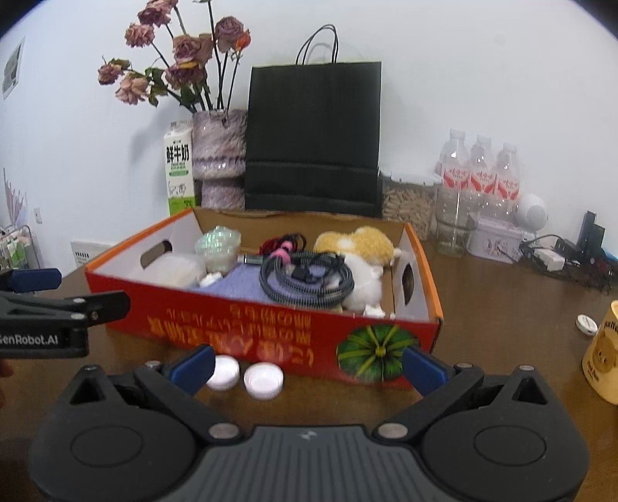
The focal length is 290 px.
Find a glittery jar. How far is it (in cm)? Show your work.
Pixel: (218, 247)
Endpoints: (194, 246), (239, 253)
Span in the image = sqrt((239 - 194)^2 + (253 - 246)^2) = 46 px
True span ≈ 5.8 cm
Depth = focal length * true span / span in the image = 290 * 5.8 / 46 = 36.6 cm
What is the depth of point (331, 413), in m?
0.19
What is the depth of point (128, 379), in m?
0.08
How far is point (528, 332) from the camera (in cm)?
26.9
